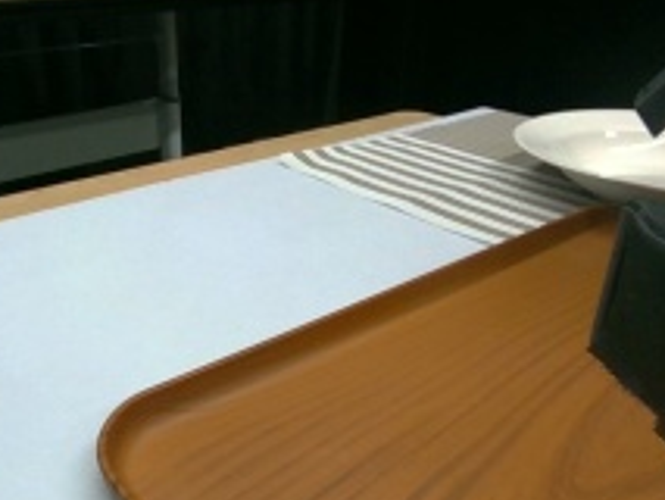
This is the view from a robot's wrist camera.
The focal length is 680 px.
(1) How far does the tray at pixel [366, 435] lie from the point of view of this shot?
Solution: About 10.2 in.
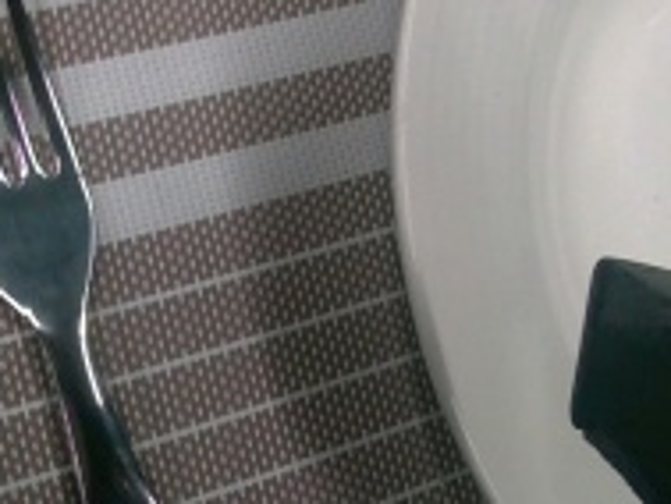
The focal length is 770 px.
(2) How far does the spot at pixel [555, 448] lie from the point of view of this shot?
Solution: About 5.3 in.
